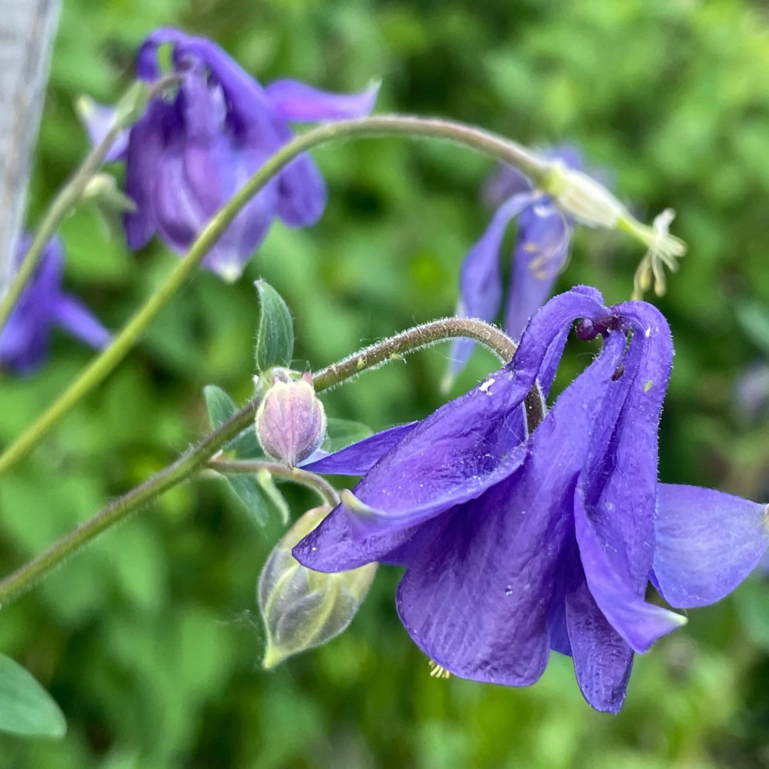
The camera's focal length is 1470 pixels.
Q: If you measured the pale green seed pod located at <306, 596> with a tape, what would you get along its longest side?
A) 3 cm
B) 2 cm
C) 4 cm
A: B) 2 cm
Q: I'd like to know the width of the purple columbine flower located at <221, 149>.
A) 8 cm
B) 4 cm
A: B) 4 cm
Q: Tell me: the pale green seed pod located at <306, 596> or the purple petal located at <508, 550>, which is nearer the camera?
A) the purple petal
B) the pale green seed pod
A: A) the purple petal
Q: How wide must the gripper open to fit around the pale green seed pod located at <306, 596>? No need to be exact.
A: 1 cm
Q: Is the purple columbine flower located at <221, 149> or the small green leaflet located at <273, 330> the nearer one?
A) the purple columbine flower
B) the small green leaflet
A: B) the small green leaflet
